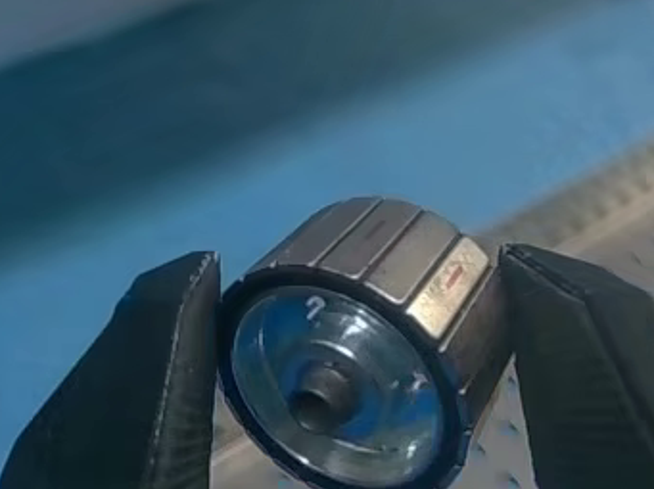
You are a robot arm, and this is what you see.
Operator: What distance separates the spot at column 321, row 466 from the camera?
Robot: about 10.7 centimetres
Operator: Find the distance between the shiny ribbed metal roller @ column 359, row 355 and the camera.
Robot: about 9.7 centimetres
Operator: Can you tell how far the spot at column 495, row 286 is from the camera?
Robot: about 10.4 centimetres
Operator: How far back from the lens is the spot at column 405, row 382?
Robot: about 9.6 centimetres
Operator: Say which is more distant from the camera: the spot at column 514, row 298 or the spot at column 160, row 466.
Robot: the spot at column 514, row 298
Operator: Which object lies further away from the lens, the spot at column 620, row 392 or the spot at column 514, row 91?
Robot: the spot at column 514, row 91
